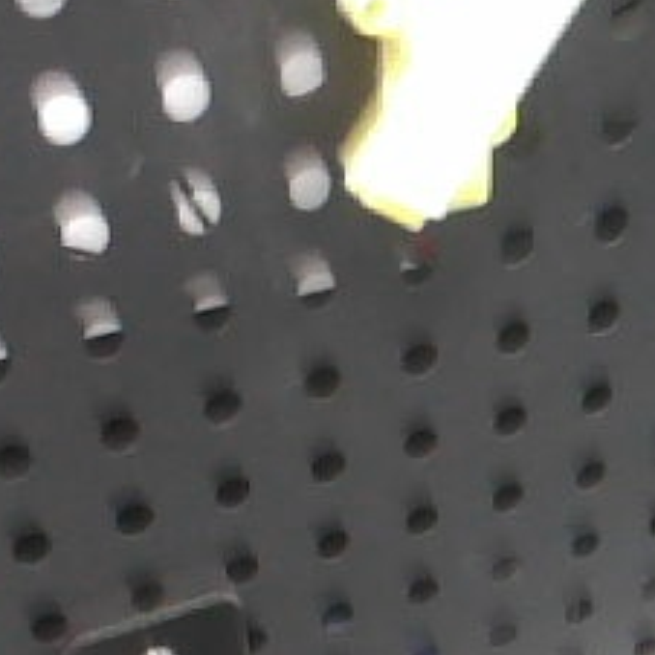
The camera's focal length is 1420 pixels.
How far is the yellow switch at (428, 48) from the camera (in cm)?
17.9
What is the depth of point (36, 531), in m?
0.213
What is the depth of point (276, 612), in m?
0.236
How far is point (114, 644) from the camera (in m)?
0.223
